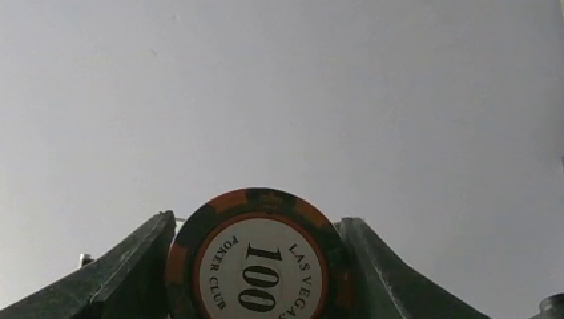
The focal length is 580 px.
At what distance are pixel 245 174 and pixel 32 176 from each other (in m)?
0.283

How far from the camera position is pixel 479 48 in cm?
67.2

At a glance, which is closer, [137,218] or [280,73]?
[280,73]

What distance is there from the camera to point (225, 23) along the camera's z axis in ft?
2.244

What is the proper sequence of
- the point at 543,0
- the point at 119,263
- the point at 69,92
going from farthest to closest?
the point at 69,92 → the point at 543,0 → the point at 119,263

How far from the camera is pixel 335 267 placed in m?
0.123

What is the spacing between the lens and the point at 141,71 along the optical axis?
70.7cm

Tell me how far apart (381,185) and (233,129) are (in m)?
0.198

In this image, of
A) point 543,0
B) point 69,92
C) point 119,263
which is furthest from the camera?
point 69,92

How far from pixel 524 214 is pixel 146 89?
0.498 metres

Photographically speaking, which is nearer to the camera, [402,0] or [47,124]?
[402,0]

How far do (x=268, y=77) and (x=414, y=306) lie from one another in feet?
2.060

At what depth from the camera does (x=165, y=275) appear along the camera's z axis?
12.1 cm

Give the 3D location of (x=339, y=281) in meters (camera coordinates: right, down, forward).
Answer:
(0.012, 0.026, 0.123)

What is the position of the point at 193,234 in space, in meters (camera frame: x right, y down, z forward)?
(-0.019, 0.016, 0.123)

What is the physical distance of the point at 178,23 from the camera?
0.687m

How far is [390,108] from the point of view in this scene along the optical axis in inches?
27.57

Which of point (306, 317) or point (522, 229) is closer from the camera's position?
point (306, 317)

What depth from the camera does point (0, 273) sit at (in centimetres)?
80.5

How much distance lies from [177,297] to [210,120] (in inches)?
23.95

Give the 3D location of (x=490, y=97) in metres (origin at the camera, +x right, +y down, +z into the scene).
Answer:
(0.249, -0.074, 0.688)

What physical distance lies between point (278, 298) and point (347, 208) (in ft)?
2.057

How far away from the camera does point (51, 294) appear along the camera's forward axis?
0.296ft
